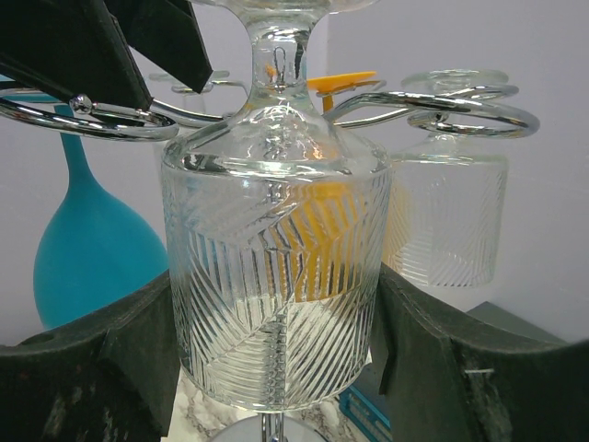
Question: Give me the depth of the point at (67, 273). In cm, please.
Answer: Approximately 18.5 cm

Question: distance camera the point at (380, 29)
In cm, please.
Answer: Approximately 59.4 cm

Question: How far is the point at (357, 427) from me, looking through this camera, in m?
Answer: Approximately 0.379 m

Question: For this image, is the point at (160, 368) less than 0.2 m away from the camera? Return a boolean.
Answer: True

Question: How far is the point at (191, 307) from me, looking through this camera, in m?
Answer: Approximately 0.100 m

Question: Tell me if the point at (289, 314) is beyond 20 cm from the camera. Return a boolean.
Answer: False

